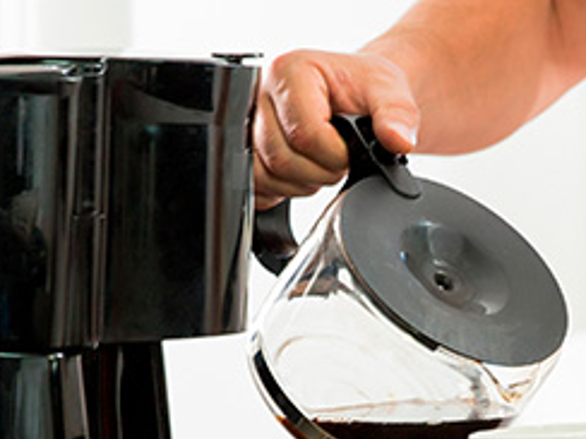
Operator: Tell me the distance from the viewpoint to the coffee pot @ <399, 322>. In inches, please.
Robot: Around 54.7 inches.
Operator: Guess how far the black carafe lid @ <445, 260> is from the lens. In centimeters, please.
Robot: It's roughly 146.6 centimeters from the lens.
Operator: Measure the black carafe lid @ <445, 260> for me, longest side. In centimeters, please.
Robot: My estimate is 16.2 centimeters.
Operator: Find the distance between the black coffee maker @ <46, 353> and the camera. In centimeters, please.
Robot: Its depth is about 138.1 centimeters.
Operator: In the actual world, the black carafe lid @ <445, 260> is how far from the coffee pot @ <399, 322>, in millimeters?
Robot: My estimate is 86 millimeters.
